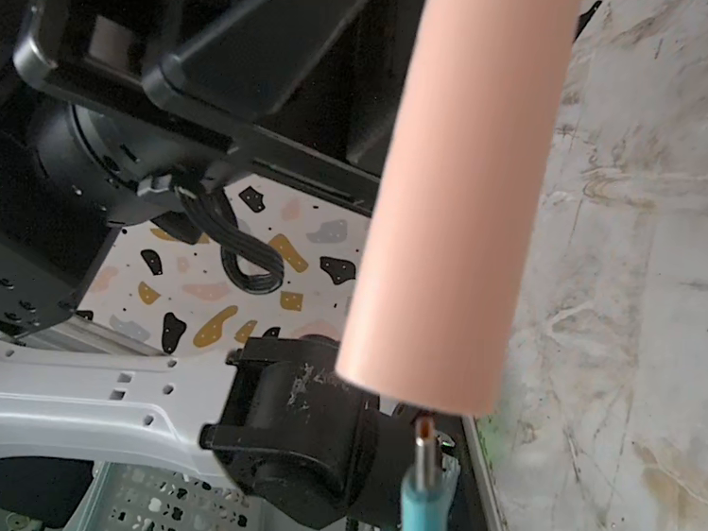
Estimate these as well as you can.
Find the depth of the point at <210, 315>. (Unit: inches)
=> 29.2
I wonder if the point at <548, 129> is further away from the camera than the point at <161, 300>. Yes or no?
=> No.
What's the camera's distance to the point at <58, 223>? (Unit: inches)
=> 9.4
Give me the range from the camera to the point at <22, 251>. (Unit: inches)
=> 9.1
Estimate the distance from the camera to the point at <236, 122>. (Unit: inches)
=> 5.3
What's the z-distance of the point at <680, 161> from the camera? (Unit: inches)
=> 13.5
